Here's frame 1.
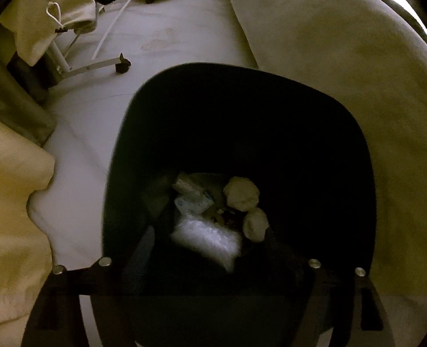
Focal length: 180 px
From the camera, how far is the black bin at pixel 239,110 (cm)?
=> It's roughly 16.6 centimetres from the lens.
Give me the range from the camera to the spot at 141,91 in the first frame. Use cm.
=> 10.5 centimetres or so.
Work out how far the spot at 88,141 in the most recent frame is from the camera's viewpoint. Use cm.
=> Depth: 36.7 centimetres.
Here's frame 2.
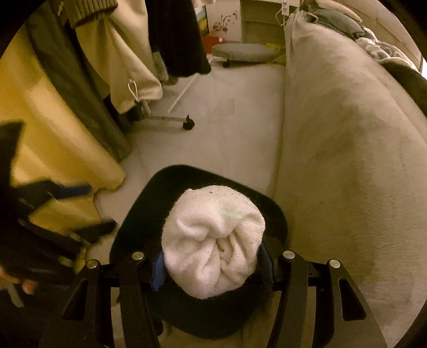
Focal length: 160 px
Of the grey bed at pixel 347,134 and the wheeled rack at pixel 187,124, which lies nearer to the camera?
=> That's the grey bed.
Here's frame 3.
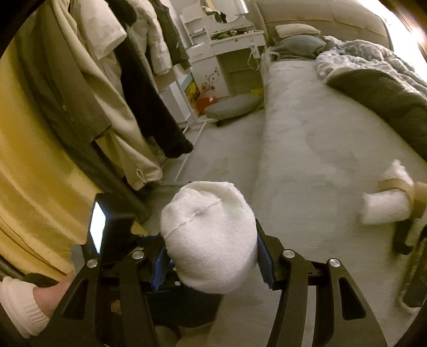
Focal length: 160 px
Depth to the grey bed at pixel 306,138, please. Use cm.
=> Estimated at 23.6 centimetres.
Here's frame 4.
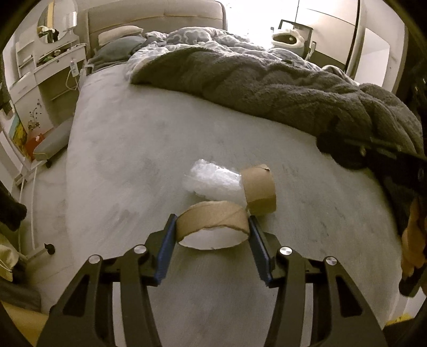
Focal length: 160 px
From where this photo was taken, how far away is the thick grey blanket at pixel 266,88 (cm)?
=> Looks like 24.5 centimetres.
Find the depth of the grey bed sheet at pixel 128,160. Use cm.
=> The depth is 18.7 centimetres.
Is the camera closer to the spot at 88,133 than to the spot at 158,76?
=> Yes
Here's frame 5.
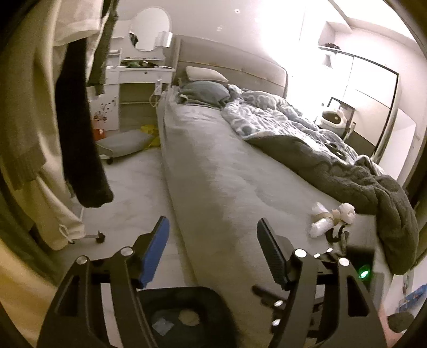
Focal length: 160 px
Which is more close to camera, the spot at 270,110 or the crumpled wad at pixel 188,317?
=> The crumpled wad at pixel 188,317, by the look of it.
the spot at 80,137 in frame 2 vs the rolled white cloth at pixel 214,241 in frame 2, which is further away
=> The more distant is the spot at 80,137 in frame 2.
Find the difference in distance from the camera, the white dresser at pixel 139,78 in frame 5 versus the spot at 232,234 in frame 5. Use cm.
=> About 79.0 centimetres further away.
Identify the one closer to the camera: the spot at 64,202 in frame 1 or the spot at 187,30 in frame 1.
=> That would be the spot at 64,202 in frame 1.
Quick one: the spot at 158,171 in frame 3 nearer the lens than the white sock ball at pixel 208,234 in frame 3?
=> No
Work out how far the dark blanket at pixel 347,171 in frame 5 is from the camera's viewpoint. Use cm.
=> It's about 50.1 centimetres away.
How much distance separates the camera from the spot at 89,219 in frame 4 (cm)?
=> Somewhere near 13.8 centimetres.
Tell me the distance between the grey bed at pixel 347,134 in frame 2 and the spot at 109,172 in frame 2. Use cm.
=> Approximately 64.2 centimetres.
